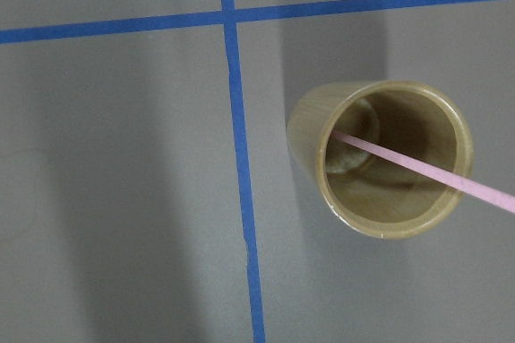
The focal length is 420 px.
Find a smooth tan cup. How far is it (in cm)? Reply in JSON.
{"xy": [384, 199], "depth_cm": 25.4}
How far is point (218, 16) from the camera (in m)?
0.319
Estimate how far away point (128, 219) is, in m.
0.336
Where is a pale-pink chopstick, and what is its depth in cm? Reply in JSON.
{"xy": [501, 199], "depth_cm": 19.2}
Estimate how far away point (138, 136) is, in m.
0.328
